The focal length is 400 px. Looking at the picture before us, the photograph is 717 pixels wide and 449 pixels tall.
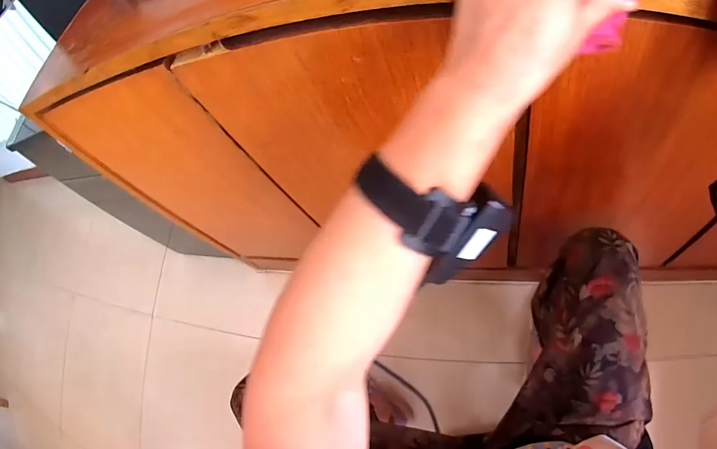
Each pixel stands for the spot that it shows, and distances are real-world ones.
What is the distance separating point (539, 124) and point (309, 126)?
9.24 inches

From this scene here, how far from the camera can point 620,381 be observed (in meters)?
0.400

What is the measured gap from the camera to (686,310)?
0.822 meters

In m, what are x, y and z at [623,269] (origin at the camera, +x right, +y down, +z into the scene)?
(0.320, 0.057, 0.412)

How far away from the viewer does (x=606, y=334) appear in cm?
41.1

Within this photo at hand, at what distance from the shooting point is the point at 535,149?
391mm

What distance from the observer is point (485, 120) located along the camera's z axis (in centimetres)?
18.9

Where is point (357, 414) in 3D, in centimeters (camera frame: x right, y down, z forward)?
(-0.5, 12.6, 24.9)

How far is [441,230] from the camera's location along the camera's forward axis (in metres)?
0.213

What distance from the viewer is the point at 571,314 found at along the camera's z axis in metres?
0.450

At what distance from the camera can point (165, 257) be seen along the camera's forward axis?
1289 mm

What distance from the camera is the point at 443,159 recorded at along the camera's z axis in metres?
0.195

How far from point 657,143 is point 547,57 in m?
0.261

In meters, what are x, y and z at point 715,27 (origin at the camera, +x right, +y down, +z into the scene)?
(0.244, -0.146, 0.175)

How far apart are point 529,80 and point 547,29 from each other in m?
0.029

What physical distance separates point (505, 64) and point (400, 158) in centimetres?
7.3
